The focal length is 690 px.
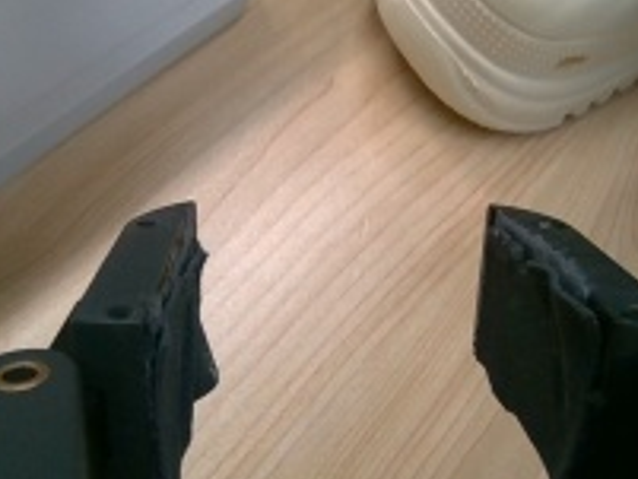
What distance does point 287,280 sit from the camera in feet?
0.73

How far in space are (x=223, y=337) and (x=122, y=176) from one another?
0.07 m

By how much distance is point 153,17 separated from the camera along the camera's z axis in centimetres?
25.3

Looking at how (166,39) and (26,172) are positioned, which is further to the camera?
(166,39)

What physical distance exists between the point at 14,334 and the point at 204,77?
11.8 centimetres

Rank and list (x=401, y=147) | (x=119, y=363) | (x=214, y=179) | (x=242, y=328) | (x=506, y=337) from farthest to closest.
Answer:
1. (x=401, y=147)
2. (x=214, y=179)
3. (x=242, y=328)
4. (x=506, y=337)
5. (x=119, y=363)

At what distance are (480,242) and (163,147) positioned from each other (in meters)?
0.12

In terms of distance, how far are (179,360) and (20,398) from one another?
25mm

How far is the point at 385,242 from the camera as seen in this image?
24.1 centimetres

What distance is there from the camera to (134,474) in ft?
0.26

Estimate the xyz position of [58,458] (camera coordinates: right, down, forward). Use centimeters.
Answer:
(-2.3, 1.9, 5.9)

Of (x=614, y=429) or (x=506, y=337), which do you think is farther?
(x=506, y=337)

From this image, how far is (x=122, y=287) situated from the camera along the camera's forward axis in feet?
0.27

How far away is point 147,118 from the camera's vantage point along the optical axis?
242mm

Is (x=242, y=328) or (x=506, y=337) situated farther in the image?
(x=242, y=328)

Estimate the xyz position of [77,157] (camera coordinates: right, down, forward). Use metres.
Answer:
(-0.081, -0.028, 0.227)

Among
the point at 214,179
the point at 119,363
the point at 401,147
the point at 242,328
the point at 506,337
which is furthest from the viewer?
the point at 401,147

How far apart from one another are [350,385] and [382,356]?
0.049 ft

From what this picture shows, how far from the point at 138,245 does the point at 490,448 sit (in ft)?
0.51

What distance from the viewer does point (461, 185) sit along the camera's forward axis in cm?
26.2

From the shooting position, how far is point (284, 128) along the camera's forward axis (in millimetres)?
255

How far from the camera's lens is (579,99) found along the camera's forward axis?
0.917 ft

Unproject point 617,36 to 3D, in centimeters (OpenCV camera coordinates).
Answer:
(10.7, -7.3, 25.7)
